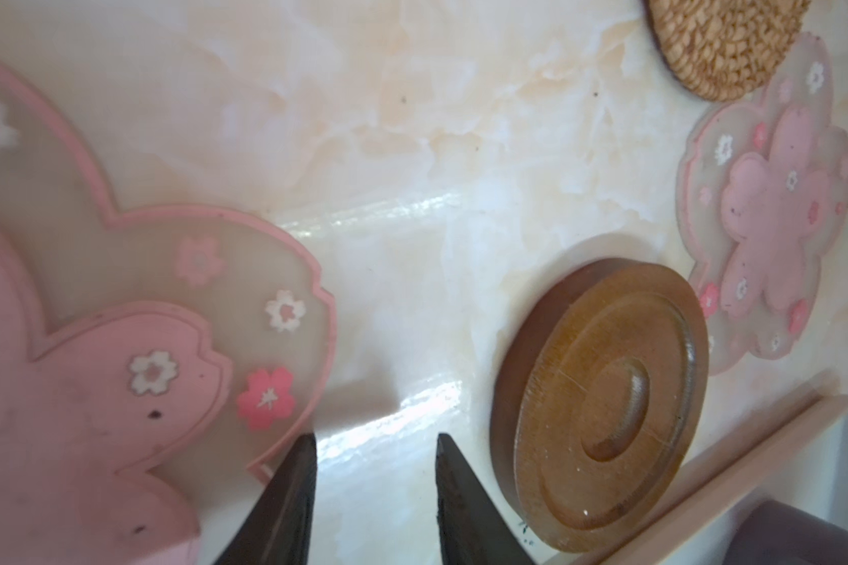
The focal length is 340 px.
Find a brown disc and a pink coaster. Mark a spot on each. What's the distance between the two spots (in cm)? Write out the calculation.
Brown disc: pixel (599, 395), depth: about 13.1 cm
Pink coaster: pixel (767, 168), depth: about 15.9 cm
Difference in the image plane: about 13.3 cm
Depth difference = 15.9 - 13.1 = 2.8 cm
Distance = sqrt(difference in the image plane^2 + depth difference^2) = sqrt(13.3^2 + 2.8^2) = 13.6 cm
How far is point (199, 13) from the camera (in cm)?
7.3
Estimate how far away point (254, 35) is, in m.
0.077
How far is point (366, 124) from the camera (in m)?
0.089
